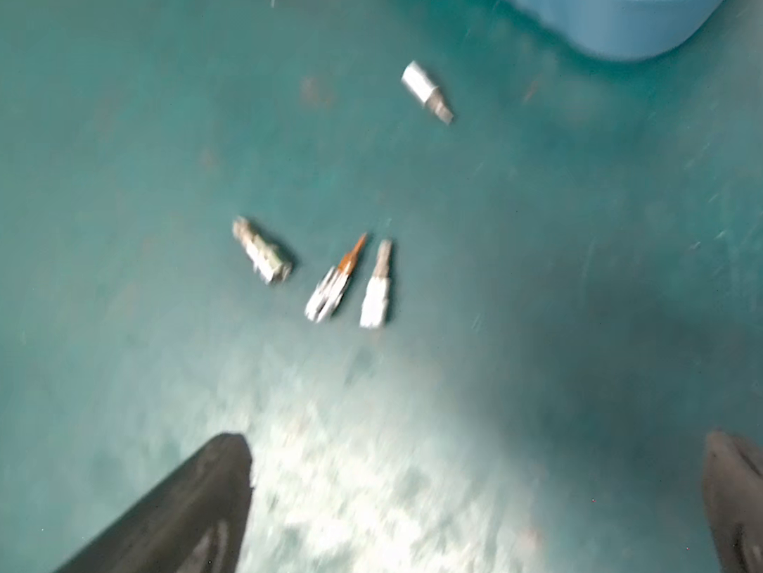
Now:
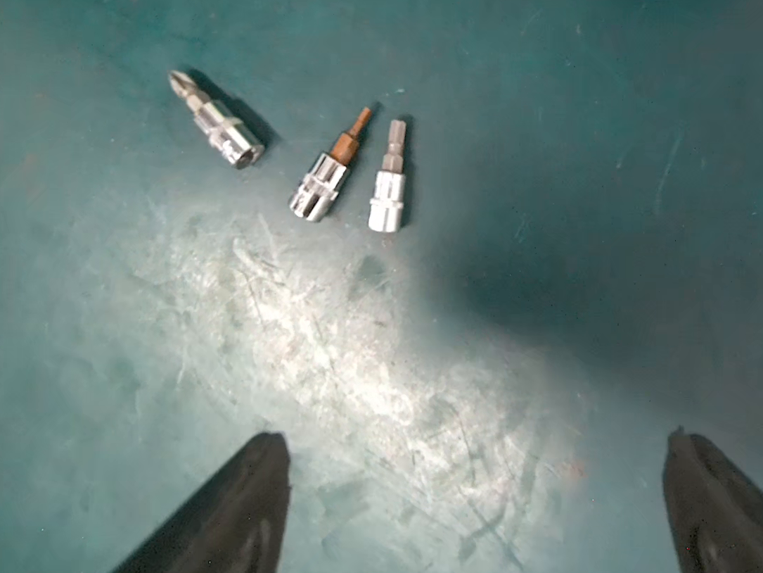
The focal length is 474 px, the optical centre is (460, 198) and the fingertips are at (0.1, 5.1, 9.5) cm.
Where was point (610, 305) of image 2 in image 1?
[551, 380]
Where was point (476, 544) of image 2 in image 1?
out of view
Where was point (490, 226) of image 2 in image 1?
[453, 319]
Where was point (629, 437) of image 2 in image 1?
[578, 502]
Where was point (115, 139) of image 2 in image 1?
[192, 270]
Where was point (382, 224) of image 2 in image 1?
[370, 321]
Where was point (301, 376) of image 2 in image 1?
[305, 452]
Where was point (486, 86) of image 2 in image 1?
[449, 216]
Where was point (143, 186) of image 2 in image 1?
[205, 303]
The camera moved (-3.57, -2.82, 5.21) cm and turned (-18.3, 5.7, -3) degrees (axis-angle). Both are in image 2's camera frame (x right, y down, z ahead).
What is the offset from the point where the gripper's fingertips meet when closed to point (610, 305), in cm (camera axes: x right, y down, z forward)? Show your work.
In image 1: (551, 380)
Lens distortion: small
Corrected for the turn = (551, 380) rotated by (18.3, -5.7, 3) degrees = (493, 222)
Disparity in x = 493 - 610 = -117 px
Pixels from centre = 493 - 460 = 33 px
Depth = (focal length · move right - pixels from centre · move ahead) / disparity = (474 · (-3.57) - 33 · 5.21) / (-117) = (-1692.18 - 171.93) / (-117) = -1864.11 / (-117) = 15.9 cm
Right of the camera ≈ 5.0 cm
Down from the camera ≈ 3.3 cm
Offset = (right, down, depth) - fingertips = (5.0, 3.3, 15.9) - (0.1, 5.1, 9.5) = (4.9, -1.8, 6.4) cm
Between the fingers? no
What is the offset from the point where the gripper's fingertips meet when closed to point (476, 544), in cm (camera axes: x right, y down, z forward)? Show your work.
In image 1: out of view, so can't triangulate
Depth by eye ≈ 16.4 cm
Right of the camera ≈ 0.5 cm
Down from the camera ≈ 11.2 cm
Offset = (right, down, depth) - fingertips = (0.5, 11.2, 16.4) - (0.1, 5.1, 9.5) = (0.4, 6.1, 6.9) cm
Between the fingers? no
